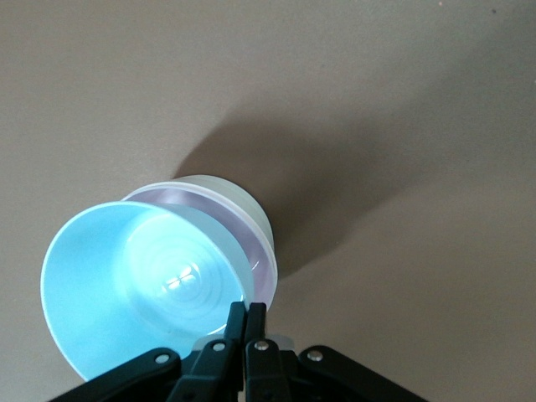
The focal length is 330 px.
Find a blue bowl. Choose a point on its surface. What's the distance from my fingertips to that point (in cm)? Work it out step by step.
Where the fingertips would meet: pixel (248, 320), depth: about 16.4 cm
Blue bowl: pixel (146, 285), depth: about 20.0 cm
Forward = object depth - fingertip depth = 20.0 - 16.4 = 3.6 cm
Right of the fingertips: about -6.6 cm
Down from the fingertips: about -0.8 cm
Total distance = sqrt(forward^2 + right^2 + down^2) = sqrt(3.6^2 + (-6.6)^2 + (-0.8)^2) = 7.6 cm
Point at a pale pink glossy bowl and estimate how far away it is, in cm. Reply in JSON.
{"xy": [255, 252], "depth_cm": 19.3}
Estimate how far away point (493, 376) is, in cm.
25.2
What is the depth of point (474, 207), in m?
0.210
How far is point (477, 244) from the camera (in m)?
0.218
